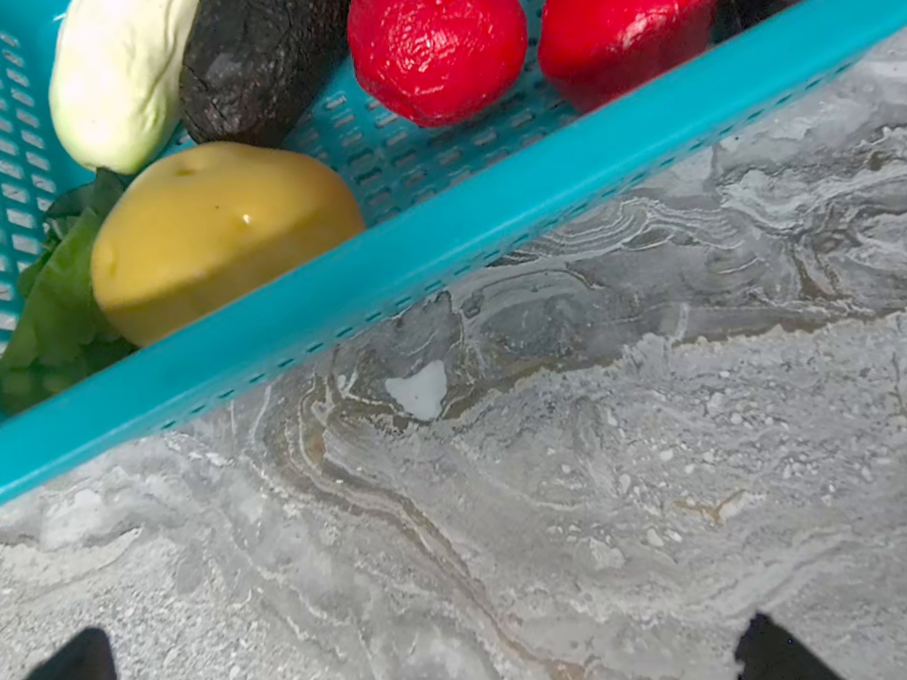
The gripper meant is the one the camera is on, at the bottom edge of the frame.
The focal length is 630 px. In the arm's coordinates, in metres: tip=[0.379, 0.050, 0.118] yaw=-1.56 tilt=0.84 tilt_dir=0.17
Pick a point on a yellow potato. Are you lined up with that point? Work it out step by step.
Yellow potato: at (227, 215)
Where the gripper would land if lowered vertically: (485, 606)
Gap right in the picture ≈ -0.067 m
Gap up in the picture ≈ 0.101 m
Picture right, in the arm's axes = (cos(yaw), sin(yaw)) = (cos(-1.56), sin(-1.56)) = (0.011, -1.000)
Picture up, in the arm's axes = (-sin(yaw), cos(yaw)) = (1.000, 0.011)
Move = gap right × picture right + gap up × picture up = -0.067 × (0.011, -1.000) + 0.101 × (1.000, 0.011) = (0.100, 0.068) m
New position = tip + move = (0.379, 0.050) + (0.100, 0.068) = (0.479, 0.118) m
Distance to move = √(0.100² + 0.068²) = 0.121 m
Lined up (within 0.02 m)? 0.121 ≥ 0.02, so no
